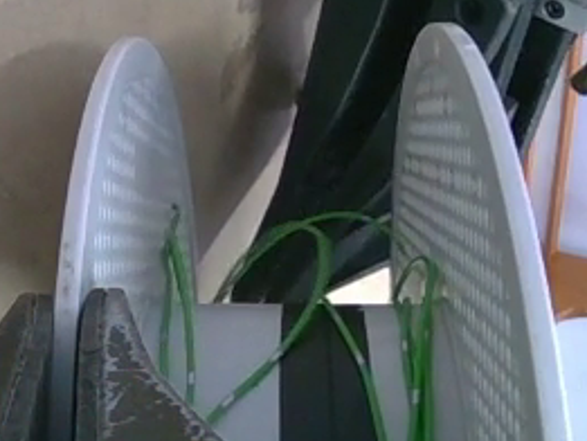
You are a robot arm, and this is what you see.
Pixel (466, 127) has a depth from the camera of 166 millimeters.
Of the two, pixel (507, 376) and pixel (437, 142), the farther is pixel (437, 142).
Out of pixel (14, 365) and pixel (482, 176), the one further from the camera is pixel (482, 176).
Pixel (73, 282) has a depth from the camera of 134 millimeters.
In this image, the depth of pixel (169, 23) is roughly 264 millimeters.
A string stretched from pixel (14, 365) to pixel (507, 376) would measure 70 millimeters.
